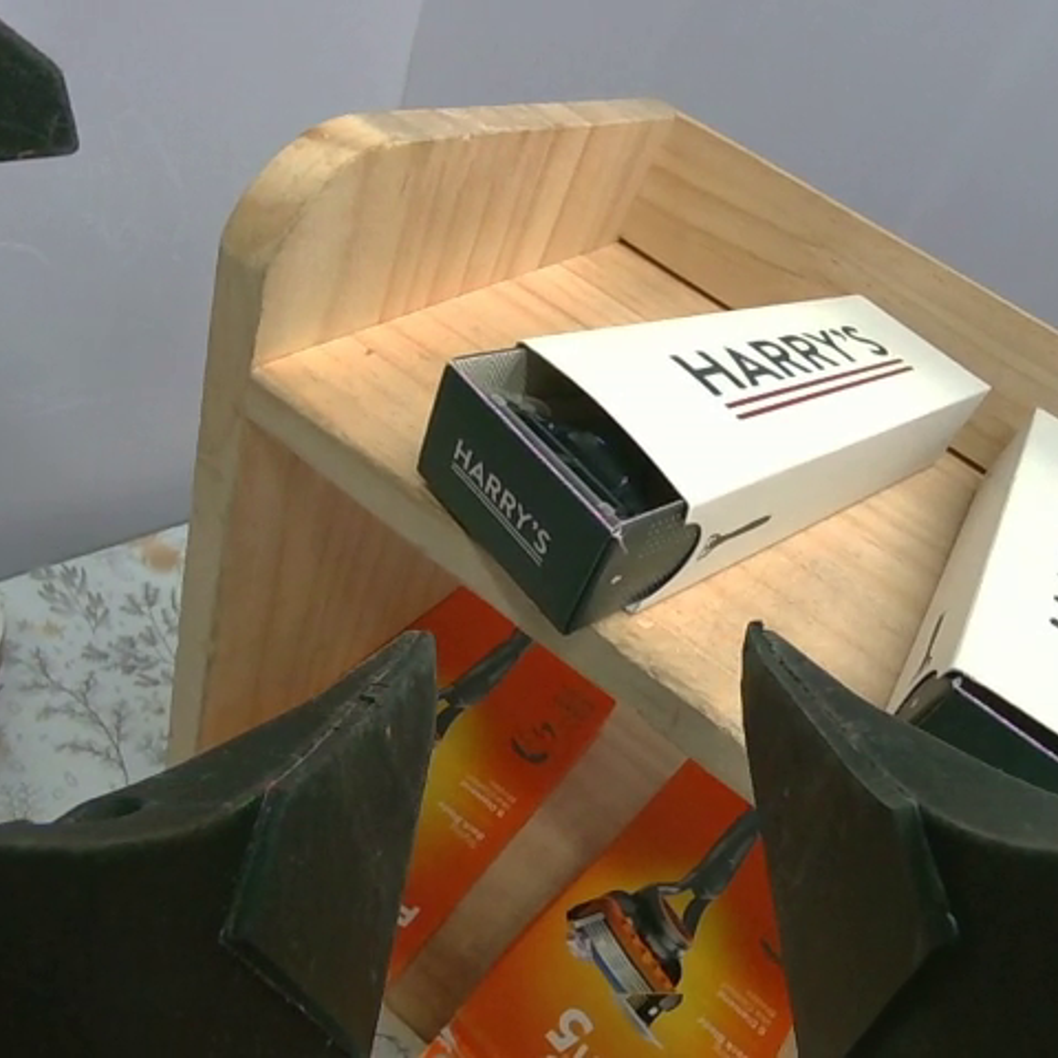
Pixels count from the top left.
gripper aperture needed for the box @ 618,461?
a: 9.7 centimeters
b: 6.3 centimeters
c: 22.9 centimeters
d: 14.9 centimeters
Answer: b
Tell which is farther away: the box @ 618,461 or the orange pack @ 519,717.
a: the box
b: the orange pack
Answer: b
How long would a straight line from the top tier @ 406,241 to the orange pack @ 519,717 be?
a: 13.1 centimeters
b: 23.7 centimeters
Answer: b
